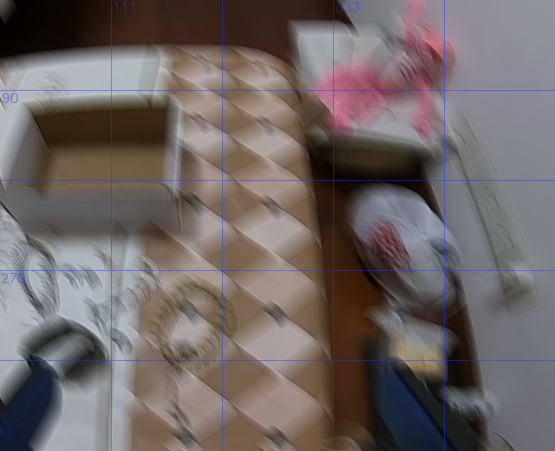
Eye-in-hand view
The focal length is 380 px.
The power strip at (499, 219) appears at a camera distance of 718 mm.
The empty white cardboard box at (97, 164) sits 407 mm from the camera.
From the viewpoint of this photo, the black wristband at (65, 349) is 307 mm away.
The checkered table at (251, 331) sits 354 mm from the camera.
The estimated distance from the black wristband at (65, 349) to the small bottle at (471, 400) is 773 mm.
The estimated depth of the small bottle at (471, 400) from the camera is 684 mm.
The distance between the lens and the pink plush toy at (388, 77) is 889 mm.
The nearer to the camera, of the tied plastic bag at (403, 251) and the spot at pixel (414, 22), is the tied plastic bag at (403, 251).
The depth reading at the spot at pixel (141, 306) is 343 mm.
